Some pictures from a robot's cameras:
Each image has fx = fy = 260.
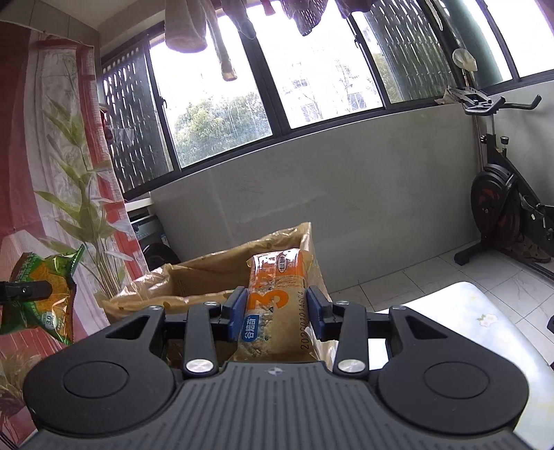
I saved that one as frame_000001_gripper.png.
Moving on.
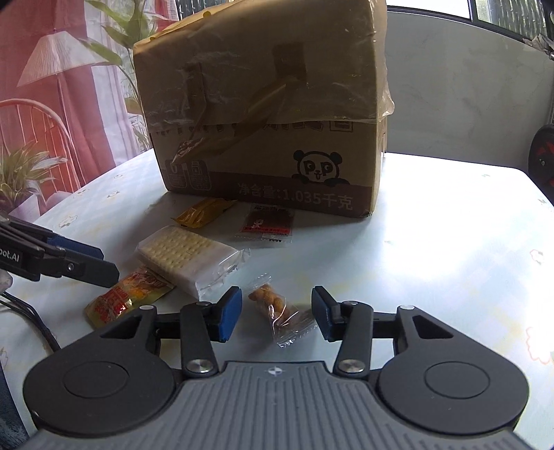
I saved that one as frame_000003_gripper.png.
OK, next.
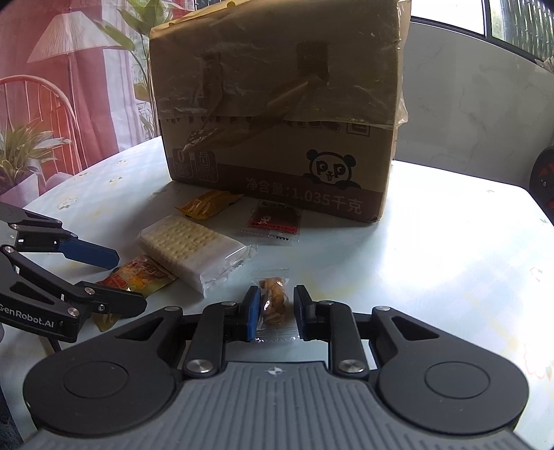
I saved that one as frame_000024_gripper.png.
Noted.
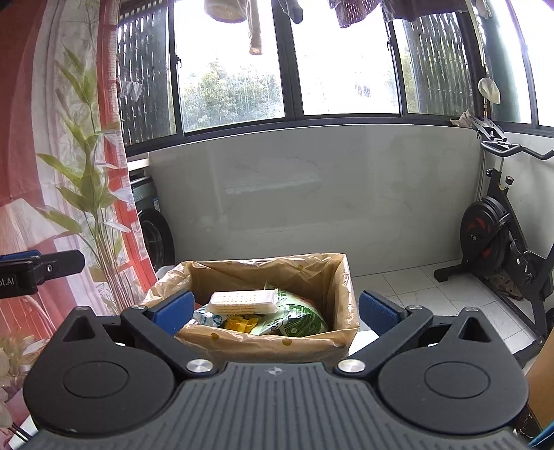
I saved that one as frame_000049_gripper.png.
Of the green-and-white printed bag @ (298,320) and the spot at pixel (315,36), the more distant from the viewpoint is the spot at pixel (315,36).
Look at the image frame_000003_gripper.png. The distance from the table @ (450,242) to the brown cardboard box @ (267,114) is 20 cm.
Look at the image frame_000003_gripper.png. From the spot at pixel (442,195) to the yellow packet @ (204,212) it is 28 cm.
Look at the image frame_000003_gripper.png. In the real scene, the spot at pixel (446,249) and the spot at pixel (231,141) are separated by 23 cm, point to point.
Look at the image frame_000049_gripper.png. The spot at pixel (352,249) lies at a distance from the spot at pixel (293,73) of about 118 cm.
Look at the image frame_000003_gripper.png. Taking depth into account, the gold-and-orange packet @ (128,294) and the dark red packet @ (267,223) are 15 cm apart.
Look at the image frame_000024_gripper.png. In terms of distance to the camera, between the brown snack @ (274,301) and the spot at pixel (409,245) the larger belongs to the spot at pixel (409,245).
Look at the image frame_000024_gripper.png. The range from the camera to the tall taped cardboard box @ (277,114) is 22 cm.
